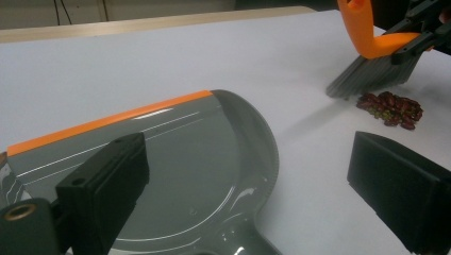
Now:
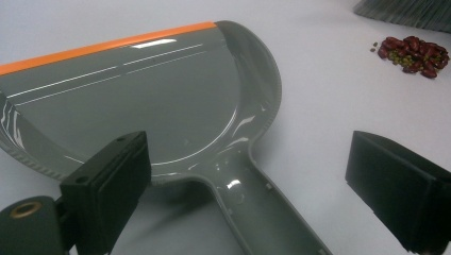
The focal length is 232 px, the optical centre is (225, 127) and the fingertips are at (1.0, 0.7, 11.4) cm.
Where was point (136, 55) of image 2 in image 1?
[140, 126]
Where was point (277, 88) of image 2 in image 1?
[274, 155]
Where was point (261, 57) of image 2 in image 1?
[255, 123]
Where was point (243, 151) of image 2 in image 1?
[249, 218]
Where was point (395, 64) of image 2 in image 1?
[376, 118]
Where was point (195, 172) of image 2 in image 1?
[200, 246]
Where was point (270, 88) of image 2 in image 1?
[268, 156]
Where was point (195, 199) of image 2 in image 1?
out of view
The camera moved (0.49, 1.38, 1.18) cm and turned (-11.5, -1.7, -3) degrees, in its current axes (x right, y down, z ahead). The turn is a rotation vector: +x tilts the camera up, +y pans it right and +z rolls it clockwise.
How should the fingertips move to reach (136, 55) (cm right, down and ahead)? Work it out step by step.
In image 1: (140, 126)
Lens distortion: small
Without the rotation = (140, 126) rotated by (11.5, 1.7, 3) degrees = (147, 75)
Parallax in y = 75 - 55 = 20 px
Pixels from centre = 75 - 127 = -52 px
Depth = (focal length · move down - pixels from centre · move ahead) / parallax = (232 · 1.38 - (-52) · 1.18) / 20 = (320.16 - (-61.36)) / 20 = 381.52 / 20 = 19.1 cm
Right of the camera = (x - centre x) · depth / focal length = (136 - 225) · 19.1 / 232 = -7.3 cm
Down from the camera = (y - centre y) · depth / focal length = (55 - 127) · 19.1 / 232 = -5.9 cm
From the fingertips = (right, down, depth) - fingertips = (-7.3, -5.9, 19.1) - (1.0, 0.7, 11.4) = (-8.3, -6.6, 7.7) cm
Between the fingers? no
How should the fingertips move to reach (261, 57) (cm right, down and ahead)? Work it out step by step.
In image 1: (255, 123)
Lens distortion: small
Without the rotation = (255, 123) rotated by (11.5, 1.7, 3) degrees = (264, 77)
Parallax in y = 77 - 57 = 20 px
Pixels from centre = 77 - 127 = -50 px
Depth = (focal length · move down - pixels from centre · move ahead) / parallax = (232 · 1.38 - (-50) · 1.18) / 20 = (320.16 - (-59)) / 20 = 379.16 / 20 = 19.0 cm
Right of the camera = (x - centre x) · depth / focal length = (261 - 225) · 19.0 / 232 = 2.9 cm
Down from the camera = (y - centre y) · depth / focal length = (57 - 127) · 19.0 / 232 = -5.7 cm
From the fingertips = (right, down, depth) - fingertips = (2.9, -5.7, 19.0) - (1.0, 0.7, 11.4) = (1.9, -6.4, 7.6) cm
Between the fingers? no
